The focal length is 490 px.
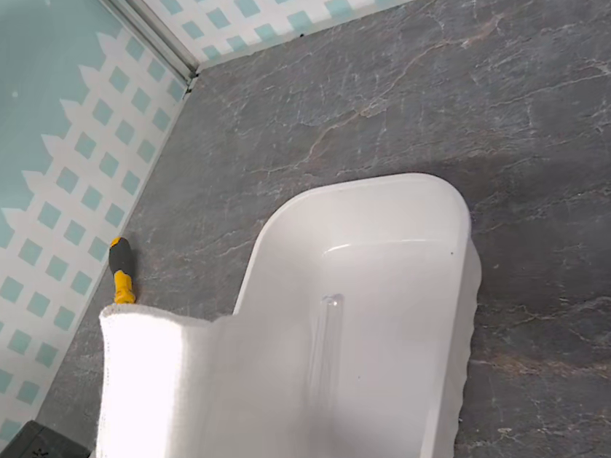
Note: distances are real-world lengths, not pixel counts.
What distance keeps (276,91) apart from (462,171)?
0.282 meters

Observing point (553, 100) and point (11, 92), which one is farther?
point (11, 92)

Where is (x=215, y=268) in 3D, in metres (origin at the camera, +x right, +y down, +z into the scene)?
(-0.103, 0.041, 0.543)

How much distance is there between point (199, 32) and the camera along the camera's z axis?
795mm

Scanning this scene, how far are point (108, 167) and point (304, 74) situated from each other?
34.4cm

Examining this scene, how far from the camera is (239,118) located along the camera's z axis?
0.666 meters

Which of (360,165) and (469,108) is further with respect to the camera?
(360,165)

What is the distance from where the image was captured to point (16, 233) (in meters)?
0.638

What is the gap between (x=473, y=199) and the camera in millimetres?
428

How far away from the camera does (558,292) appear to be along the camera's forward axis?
363 mm

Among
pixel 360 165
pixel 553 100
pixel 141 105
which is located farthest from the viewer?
pixel 141 105

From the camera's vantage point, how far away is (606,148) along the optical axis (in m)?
0.399

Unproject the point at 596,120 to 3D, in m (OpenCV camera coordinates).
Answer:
(0.184, -0.065, 0.413)

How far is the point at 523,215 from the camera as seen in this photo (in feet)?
1.317

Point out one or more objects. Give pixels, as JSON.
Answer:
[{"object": "cloth", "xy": [173, 395]}]

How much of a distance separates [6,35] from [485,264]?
0.645 meters

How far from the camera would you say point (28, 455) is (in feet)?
0.434

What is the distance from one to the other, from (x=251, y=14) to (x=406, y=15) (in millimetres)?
244
